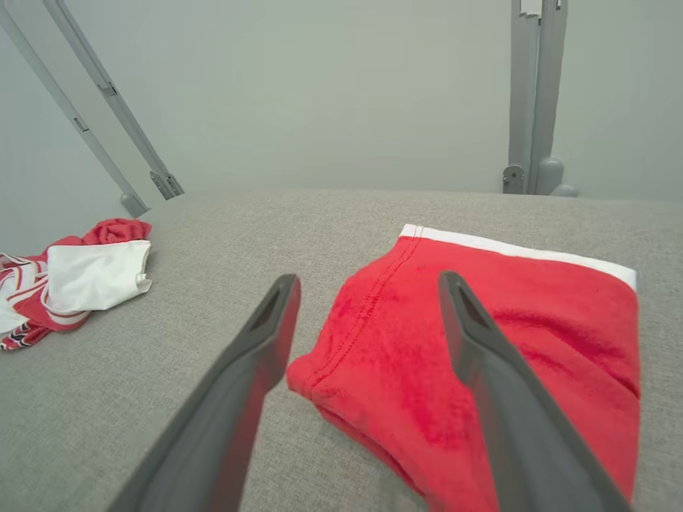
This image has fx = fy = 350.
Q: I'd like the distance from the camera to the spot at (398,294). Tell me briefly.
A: Along the camera's viewing axis, the spot at (398,294) is 8.1in out.
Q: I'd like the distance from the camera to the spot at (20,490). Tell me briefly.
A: Along the camera's viewing axis, the spot at (20,490) is 10.0in out.
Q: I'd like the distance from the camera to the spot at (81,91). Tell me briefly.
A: Along the camera's viewing axis, the spot at (81,91) is 35.3in out.
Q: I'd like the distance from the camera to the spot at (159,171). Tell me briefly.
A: Along the camera's viewing axis, the spot at (159,171) is 43.0in out.
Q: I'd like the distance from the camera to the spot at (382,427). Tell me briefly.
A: Along the camera's viewing axis, the spot at (382,427) is 5.8in out.
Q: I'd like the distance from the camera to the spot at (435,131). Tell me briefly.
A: Along the camera's viewing axis, the spot at (435,131) is 25.3in out.
